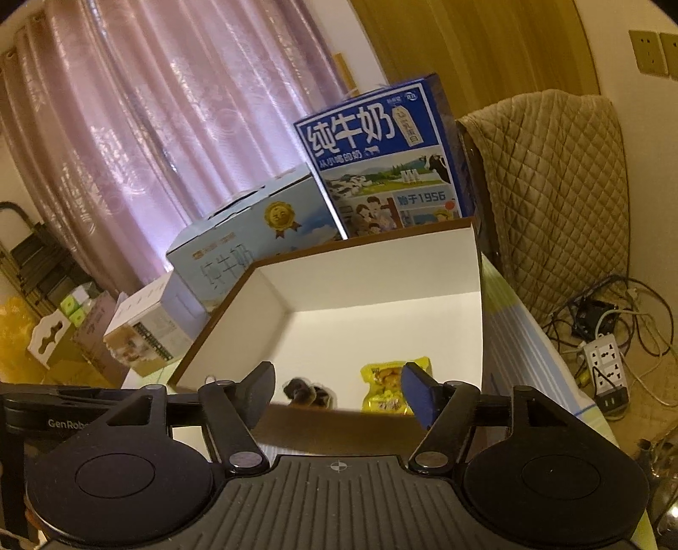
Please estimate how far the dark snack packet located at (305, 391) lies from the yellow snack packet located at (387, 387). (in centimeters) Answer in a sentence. Measured point to point, the dark snack packet located at (305, 391) and the yellow snack packet located at (387, 387) are 9.6 cm apart.
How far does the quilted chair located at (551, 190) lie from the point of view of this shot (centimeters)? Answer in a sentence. By my estimate, the quilted chair located at (551, 190) is 48.3 cm from the camera.
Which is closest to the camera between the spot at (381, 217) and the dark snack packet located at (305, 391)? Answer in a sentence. Of the two, the spot at (381, 217) and the dark snack packet located at (305, 391), the one nearest the camera is the dark snack packet located at (305, 391).
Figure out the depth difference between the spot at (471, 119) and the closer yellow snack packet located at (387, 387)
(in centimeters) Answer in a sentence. The extra depth of the spot at (471, 119) over the yellow snack packet located at (387, 387) is 11.2 cm.
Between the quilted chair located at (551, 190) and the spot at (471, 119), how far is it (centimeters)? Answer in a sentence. The spot at (471, 119) and the quilted chair located at (551, 190) are 20.9 cm apart.
